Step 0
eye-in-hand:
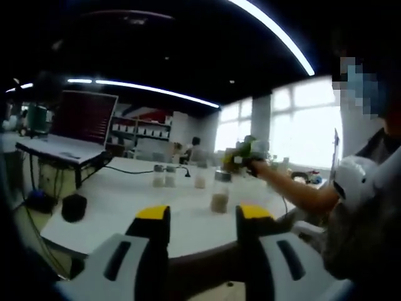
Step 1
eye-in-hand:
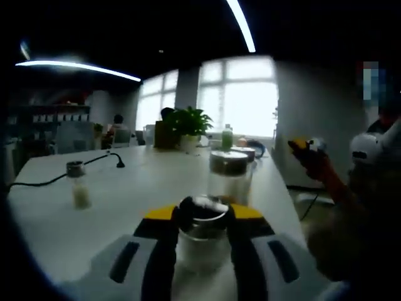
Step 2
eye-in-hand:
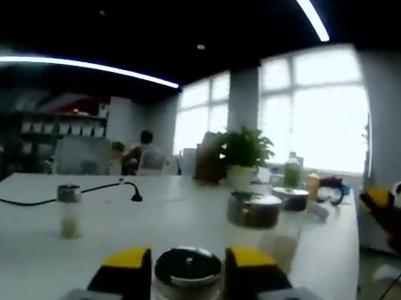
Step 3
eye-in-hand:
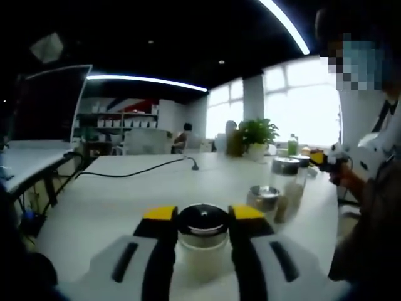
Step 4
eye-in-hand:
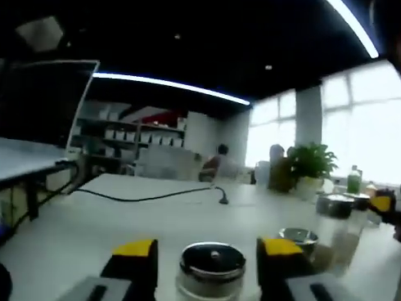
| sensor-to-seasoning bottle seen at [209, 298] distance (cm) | 7.2 |
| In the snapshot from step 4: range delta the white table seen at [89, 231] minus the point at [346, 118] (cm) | -166.6 |
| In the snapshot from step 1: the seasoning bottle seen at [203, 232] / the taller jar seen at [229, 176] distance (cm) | 8.7 |
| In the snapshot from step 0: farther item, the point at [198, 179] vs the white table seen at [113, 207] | point at [198, 179] |
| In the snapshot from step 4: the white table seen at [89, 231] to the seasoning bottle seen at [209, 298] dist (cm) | 26.6 |
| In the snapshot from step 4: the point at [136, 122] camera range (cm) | 498.2 |
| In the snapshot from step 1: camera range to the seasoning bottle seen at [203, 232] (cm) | 8.7 |
